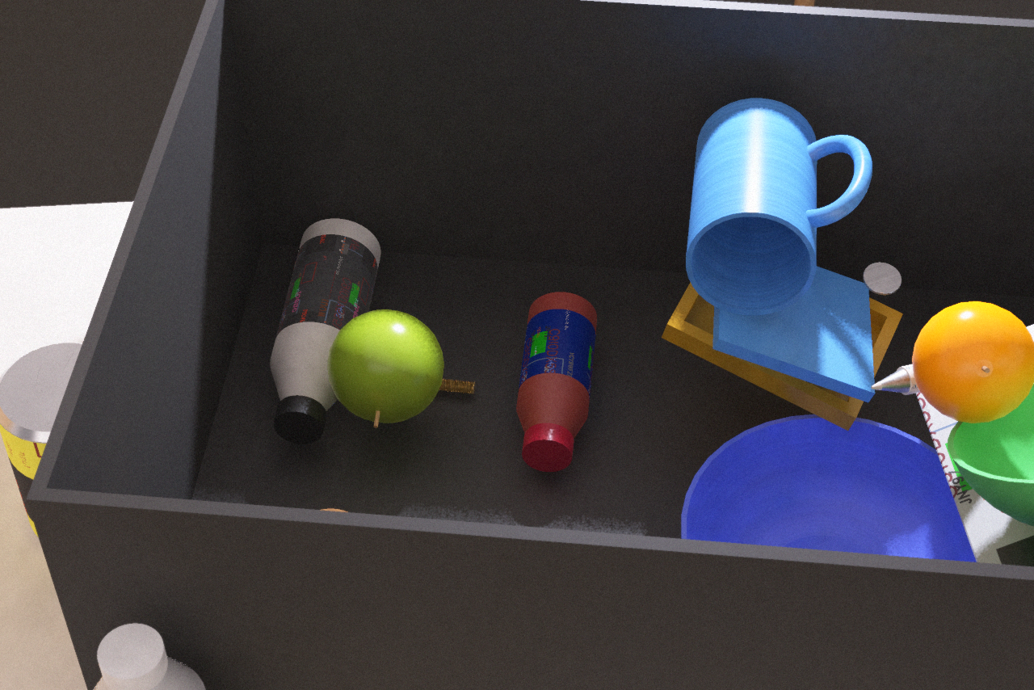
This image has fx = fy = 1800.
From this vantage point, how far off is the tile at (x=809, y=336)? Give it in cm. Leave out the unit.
102.8
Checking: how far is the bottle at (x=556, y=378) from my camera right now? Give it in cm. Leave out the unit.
108.4
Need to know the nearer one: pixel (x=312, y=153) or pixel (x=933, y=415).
pixel (x=933, y=415)
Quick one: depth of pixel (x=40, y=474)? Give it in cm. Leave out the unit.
81.2
